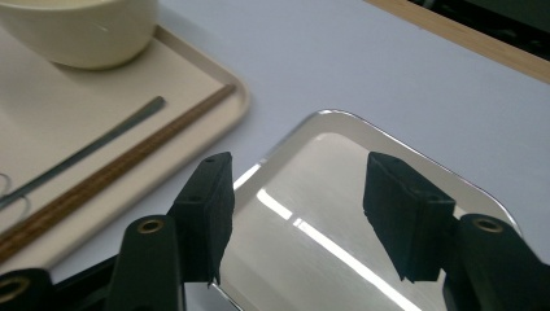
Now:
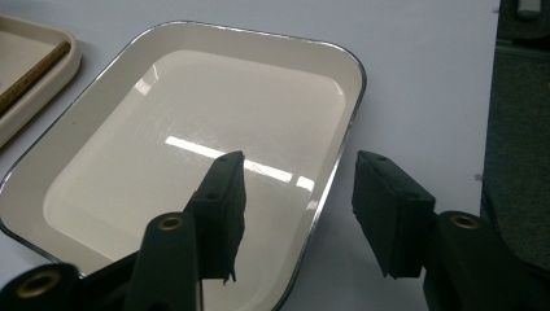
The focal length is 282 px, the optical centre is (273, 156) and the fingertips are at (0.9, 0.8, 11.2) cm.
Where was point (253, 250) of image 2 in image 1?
out of view
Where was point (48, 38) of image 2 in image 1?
[216, 74]
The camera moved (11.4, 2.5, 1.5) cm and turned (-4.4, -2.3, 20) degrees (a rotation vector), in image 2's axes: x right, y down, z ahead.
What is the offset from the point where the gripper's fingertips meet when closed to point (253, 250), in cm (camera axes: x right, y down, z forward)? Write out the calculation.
In image 1: out of view, so can't triangulate
Depth ≈ 12.4 cm
Right of the camera = (x − centre x) × depth / focal length = (253 − 273) × 12.4 / 282 = -0.9 cm
Down from the camera = (y − centre y) × depth / focal length = (250 − 156) × 12.4 / 282 = 4.1 cm
Offset = (right, down, depth) − fingertips = (-0.9, 4.1, 12.4) − (0.9, 0.8, 11.2) = (-1.8, 3.3, 1.2) cm
Between the fingers? no
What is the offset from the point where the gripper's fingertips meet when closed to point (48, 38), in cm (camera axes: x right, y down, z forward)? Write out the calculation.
In image 1: (216, 74)
Lens distortion: small
Without the rotation = (216, 74) rotated by (4.4, 2.3, -20) degrees = (198, 74)
Shift in x = 198 − 48 = 150 px
Pixels from centre = 198 − 273 = -75 px
Depth = (focal length × move right − pixels from centre × move ahead) / shift = (282 × 11.4 − (-75) × 1.5) / 150 = (3214.8 − (-112.5)) / 150 = 3327.3 / 150 = 22.2 cm
Right of the camera ≈ -17.9 cm
Down from the camera ≈ -9.4 cm
Offset = (right, down, depth) − fingertips = (-17.9, -9.4, 22.2) − (0.9, 0.8, 11.2) = (-18.8, -10.2, 11.0) cm
Between the fingers? no
